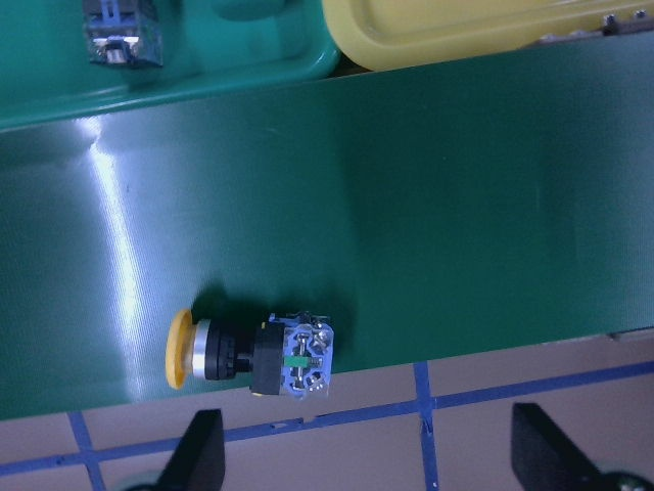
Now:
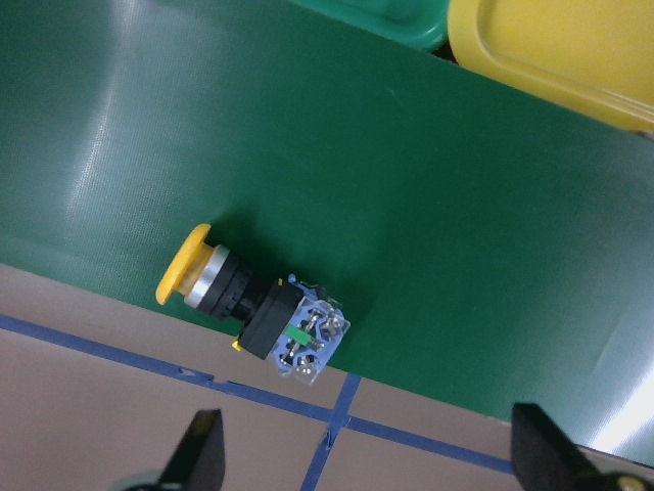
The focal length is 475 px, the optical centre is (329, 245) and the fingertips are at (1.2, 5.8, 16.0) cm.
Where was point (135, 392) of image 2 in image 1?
[245, 461]
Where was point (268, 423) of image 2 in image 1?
[367, 436]
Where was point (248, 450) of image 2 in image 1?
[363, 466]
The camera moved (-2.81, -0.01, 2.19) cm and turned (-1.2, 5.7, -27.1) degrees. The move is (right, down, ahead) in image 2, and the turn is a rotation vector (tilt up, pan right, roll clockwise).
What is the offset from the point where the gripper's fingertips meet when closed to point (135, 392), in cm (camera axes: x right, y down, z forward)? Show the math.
Match in image 1: (245, 461)
Lens distortion: small
Without the rotation = (245, 461) rotated by (1.2, -5.7, 27.1) degrees = (108, 382)
Disparity in x = 108 - 135 = -27 px
Pixels from centre = 108 - 329 = -221 px
Depth = (focal length × move right - pixels from centre × move ahead) / disparity = (475 × (-2.81) - (-221) × 2.19) / (-27) = (-1334.75 - (-483.99)) / (-27) = -850.76 / (-27) = 31.5 cm
Right of the camera = (x - centre x) × depth / focal length = (135 - 329) × 31.5 / 475 = -12.9 cm
Down from the camera = (y - centre y) × depth / focal length = (392 - 245) × 31.5 / 475 = 9.7 cm
From the fingertips = (right, down, depth) - fingertips = (-12.9, 9.7, 31.5) - (1.2, 5.8, 16.0) = (-14.1, 3.9, 15.5) cm
Between the fingers? no
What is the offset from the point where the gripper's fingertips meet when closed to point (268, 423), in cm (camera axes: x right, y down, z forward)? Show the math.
Match in image 1: (367, 436)
Lens distortion: small
Without the rotation = (367, 436) rotated by (1.2, -5.7, 27.1) degrees = (233, 411)
Disparity in x = 233 - 268 = -35 px
Pixels from centre = 233 - 329 = -96 px
Depth = (focal length × move right - pixels from centre × move ahead) / disparity = (475 × (-2.81) - (-96) × 2.19) / (-35) = (-1334.75 - (-210.24)) / (-35) = -1124.51 / (-35) = 32.1 cm
Right of the camera = (x - centre x) × depth / focal length = (268 - 329) × 32.1 / 475 = -4.1 cm
Down from the camera = (y - centre y) × depth / focal length = (423 - 245) × 32.1 / 475 = 12.0 cm
From the fingertips = (right, down, depth) - fingertips = (-4.1, 12.0, 32.1) - (1.2, 5.8, 16.0) = (-5.3, 6.2, 16.1) cm
Between the fingers? no
